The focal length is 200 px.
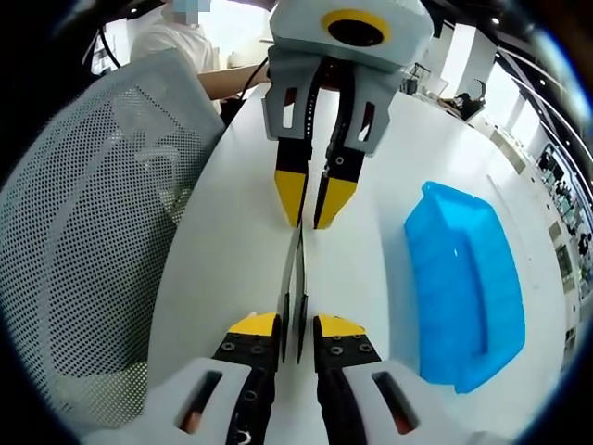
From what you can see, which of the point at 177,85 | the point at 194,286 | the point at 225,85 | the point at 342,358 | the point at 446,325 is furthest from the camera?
the point at 225,85

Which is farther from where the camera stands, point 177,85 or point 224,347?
point 177,85

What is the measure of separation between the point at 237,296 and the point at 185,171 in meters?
0.17

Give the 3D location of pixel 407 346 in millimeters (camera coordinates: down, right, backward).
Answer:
(93, 84, -114)

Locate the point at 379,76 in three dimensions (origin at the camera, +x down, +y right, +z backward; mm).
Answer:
(-91, 49, -85)

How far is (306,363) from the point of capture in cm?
10.7

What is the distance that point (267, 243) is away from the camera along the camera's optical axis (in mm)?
155

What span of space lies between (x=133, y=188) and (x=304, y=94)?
0.17 m

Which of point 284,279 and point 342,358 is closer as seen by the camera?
point 342,358

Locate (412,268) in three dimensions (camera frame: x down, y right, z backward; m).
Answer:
(0.037, 0.103, -0.153)

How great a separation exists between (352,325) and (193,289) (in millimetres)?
113

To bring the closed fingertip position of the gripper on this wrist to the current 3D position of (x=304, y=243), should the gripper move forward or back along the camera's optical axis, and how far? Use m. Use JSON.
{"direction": "forward", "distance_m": 0.033}

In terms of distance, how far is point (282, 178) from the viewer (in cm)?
12.6

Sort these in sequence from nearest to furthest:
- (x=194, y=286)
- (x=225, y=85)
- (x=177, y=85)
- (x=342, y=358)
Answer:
1. (x=342, y=358)
2. (x=194, y=286)
3. (x=177, y=85)
4. (x=225, y=85)

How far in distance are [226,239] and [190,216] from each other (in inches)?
1.81

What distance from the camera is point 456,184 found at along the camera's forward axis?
239 millimetres

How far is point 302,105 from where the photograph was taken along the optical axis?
0.336 ft

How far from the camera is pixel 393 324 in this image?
12.4 cm

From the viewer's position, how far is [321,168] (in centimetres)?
21.2

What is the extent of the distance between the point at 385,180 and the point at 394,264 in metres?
0.11

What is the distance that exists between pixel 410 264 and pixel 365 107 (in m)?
0.14

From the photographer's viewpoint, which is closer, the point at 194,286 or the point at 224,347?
the point at 224,347

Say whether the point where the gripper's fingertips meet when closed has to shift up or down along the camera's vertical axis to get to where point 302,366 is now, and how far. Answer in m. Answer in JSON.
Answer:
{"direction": "down", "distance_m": 0.031}

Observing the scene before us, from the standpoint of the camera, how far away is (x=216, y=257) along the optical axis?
0.470 ft

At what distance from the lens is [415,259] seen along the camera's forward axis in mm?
151

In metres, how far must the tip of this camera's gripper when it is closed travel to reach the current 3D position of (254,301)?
0.04

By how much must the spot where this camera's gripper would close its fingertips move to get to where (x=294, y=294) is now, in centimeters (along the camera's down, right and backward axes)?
(-1.4, -0.7, -0.9)
